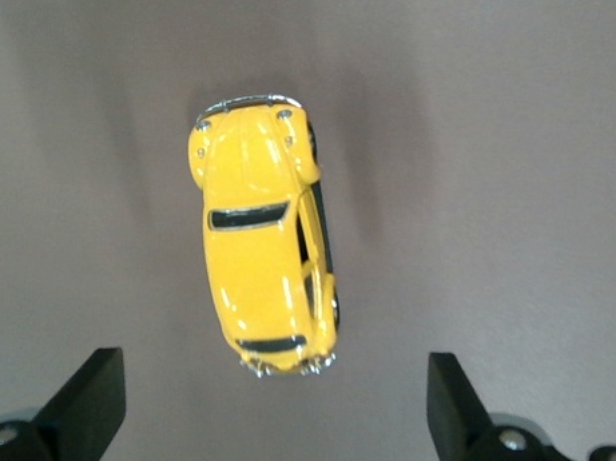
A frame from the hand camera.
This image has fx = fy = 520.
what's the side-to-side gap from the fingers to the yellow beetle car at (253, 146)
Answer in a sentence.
For the fingers to line up with the yellow beetle car at (253, 146), the hand should shift 1.1 cm to the left.
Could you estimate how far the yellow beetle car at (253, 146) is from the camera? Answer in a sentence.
Along the camera's viewing axis, the yellow beetle car at (253, 146) is 18.3 cm out.
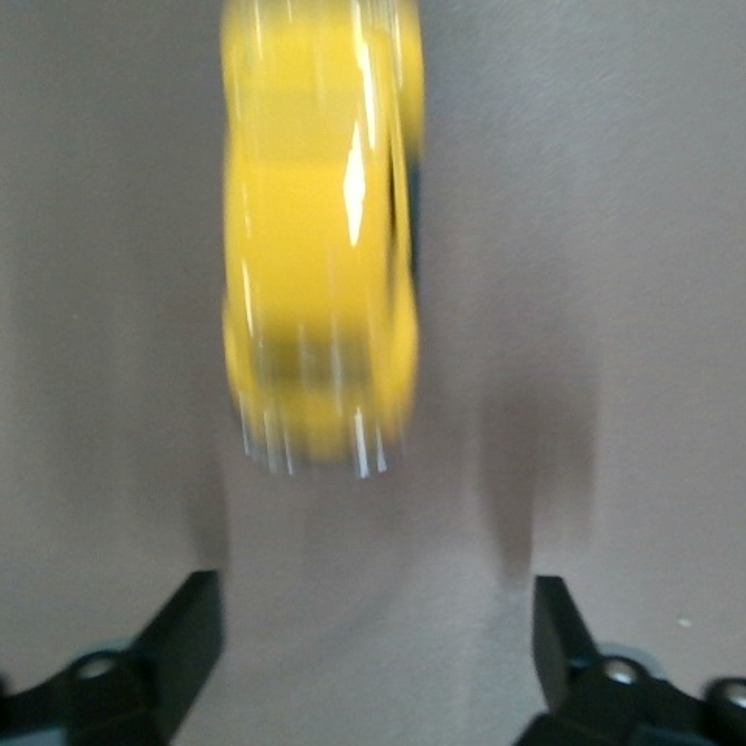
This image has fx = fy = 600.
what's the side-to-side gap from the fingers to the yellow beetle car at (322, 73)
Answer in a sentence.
For the fingers to line up with the yellow beetle car at (322, 73), the hand should shift 0.8 cm to the left.
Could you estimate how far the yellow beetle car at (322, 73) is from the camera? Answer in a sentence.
Along the camera's viewing axis, the yellow beetle car at (322, 73) is 11.1 cm out.
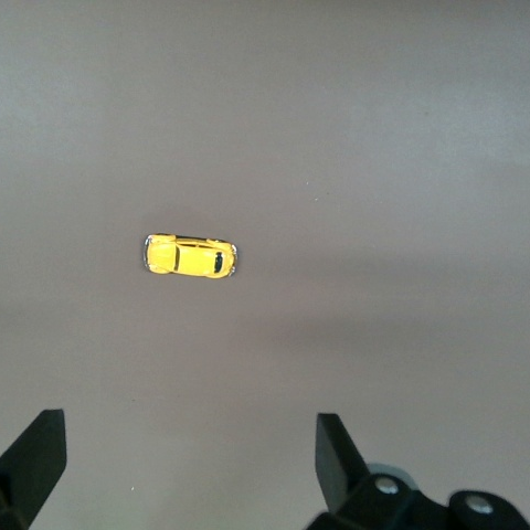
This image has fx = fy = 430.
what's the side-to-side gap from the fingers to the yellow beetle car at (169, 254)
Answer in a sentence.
For the fingers to line up with the yellow beetle car at (169, 254), the hand should shift 4.9 cm to the left.
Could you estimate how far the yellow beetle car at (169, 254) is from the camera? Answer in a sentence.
Along the camera's viewing axis, the yellow beetle car at (169, 254) is 50.7 cm out.
